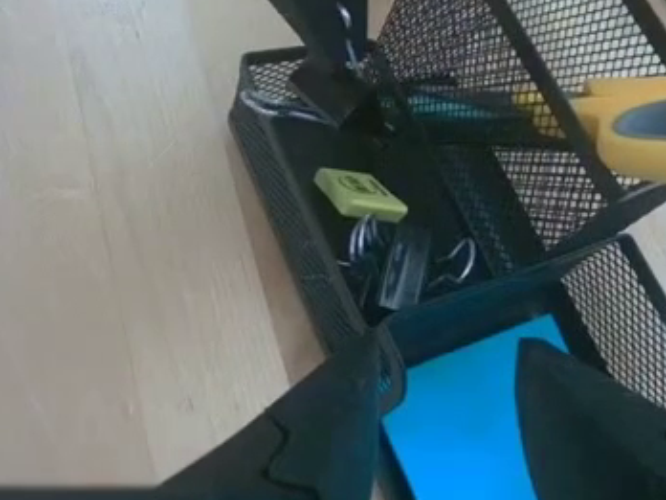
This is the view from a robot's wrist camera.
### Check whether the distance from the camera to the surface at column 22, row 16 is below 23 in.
Yep.

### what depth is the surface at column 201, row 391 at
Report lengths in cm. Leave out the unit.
20.0

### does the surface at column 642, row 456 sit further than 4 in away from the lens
Nope.

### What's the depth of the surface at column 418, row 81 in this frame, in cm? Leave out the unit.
21.5

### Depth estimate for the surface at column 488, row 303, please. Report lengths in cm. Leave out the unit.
20.1

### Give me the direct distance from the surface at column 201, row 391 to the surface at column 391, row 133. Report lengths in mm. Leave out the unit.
112

